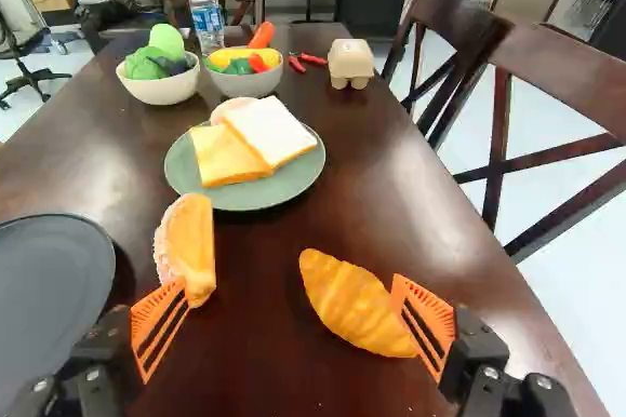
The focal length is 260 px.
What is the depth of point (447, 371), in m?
0.119
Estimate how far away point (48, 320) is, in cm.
26.3
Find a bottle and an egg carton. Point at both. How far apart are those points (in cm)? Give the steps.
Bottle: pixel (205, 13), depth ~ 53.8 cm
Egg carton: pixel (350, 61), depth ~ 53.7 cm
Difference across the image ~ 32.2 cm
Depth difference = 53.8 - 53.7 = 0.1 cm
Distance = sqrt(difference across the image**2 + depth difference**2) = sqrt(32.2**2 + 0.1**2) = 32.2 cm
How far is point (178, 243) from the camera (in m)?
0.258
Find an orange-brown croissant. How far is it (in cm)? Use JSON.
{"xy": [355, 305], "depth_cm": 23.3}
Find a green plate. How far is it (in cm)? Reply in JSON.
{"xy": [260, 194], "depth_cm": 37.5}
